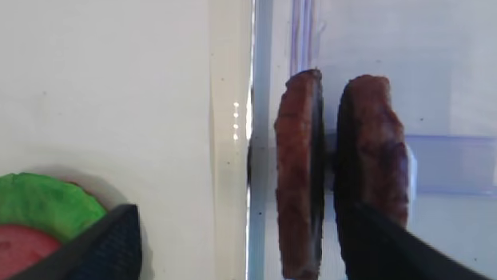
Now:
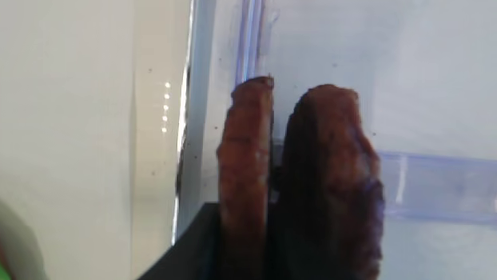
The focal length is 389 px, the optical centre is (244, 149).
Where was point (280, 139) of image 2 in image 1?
[334, 128]
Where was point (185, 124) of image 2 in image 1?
[252, 118]
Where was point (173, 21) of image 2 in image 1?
[239, 39]
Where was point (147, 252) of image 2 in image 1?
[227, 228]
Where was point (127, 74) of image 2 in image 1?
[205, 84]
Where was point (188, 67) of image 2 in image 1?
[252, 75]
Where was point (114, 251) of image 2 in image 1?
[201, 227]
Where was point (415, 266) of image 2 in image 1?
[468, 239]
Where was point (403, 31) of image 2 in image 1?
[439, 26]
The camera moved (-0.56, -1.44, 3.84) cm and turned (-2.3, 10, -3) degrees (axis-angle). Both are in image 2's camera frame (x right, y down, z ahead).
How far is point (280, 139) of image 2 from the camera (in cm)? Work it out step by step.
Match in image 1: (334, 128)
Lens distortion: small
With the camera's turn undone = (334, 128) rotated by (2.3, -10, 3) degrees = (266, 116)
Shift in y = 116 - 139 = -23 px
Pixels from centre = 116 - 149 = -33 px
Depth = (focal length * move down - pixels from centre * move ahead) / shift = (389 * (-1.44) - (-33) * 3.84) / (-23) = (-560.16 - (-126.72)) / (-23) = -433.44 / (-23) = 18.8 cm
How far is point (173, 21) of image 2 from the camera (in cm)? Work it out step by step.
Match in image 1: (239, 39)
Lens distortion: small
With the camera's turn undone = (239, 39) rotated by (2.3, -10, 3) degrees = (176, 18)
Shift in x = 176 - 173 = 3 px, too small to triangulate
Estimated depth ~ 17.8 cm
